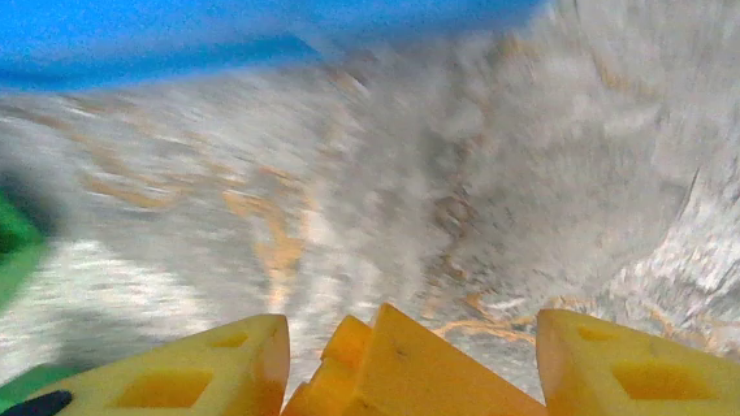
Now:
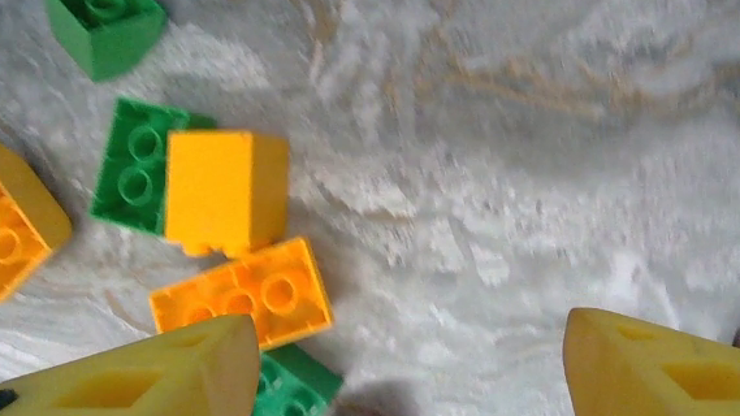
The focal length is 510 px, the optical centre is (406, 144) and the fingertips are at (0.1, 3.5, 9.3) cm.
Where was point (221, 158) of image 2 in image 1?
out of view
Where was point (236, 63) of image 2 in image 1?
[160, 297]
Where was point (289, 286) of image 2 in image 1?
out of view
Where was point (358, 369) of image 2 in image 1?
out of view
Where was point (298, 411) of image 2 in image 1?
out of view
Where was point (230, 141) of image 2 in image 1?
out of view
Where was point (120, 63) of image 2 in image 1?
out of view
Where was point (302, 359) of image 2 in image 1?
out of view
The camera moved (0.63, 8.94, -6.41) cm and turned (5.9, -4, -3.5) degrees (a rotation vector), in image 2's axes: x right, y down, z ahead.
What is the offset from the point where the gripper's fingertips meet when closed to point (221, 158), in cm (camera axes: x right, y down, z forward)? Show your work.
Match in image 1: out of view, so can't triangulate
Estimated depth ≈ 17.4 cm
Right of the camera = (x - centre x) × depth / focal length = (221 - 406) × 17.4 / 510 = -6.3 cm
Down from the camera = (y - centre y) × depth / focal length = (158 - 144) × 17.4 / 510 = 0.5 cm
Offset = (right, down, depth) - fingertips = (-6.3, 0.5, 17.4) - (0.1, 3.5, 9.3) = (-6.4, -3.0, 8.1) cm
Between the fingers? no
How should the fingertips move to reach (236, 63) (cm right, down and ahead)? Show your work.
Match in image 1: (160, 297)
Lens distortion: small
Without the rotation = (160, 297) rotated by (-5.9, 4, 3.5) degrees = (184, 336)
Disparity in y = 336 - 63 = 273 px
Pixels from centre = 336 - 144 = 192 px
Depth = (focal length × move down - pixels from centre × move ahead) / disparity = (510 × 8.94 - 192 × (-6.41)) / 273 = (4559.4 - (-1230.72)) / 273 = 5790.12 / 273 = 21.2 cm
Right of the camera = (x - centre x) × depth / focal length = (236 - 406) × 21.2 / 510 = -7.1 cm
Down from the camera = (y - centre y) × depth / focal length = (63 - 144) × 21.2 / 510 = -3.4 cm
Offset = (right, down, depth) - fingertips = (-7.1, -3.4, 21.2) - (0.1, 3.5, 9.3) = (-7.2, -6.9, 11.9) cm
Between the fingers? no
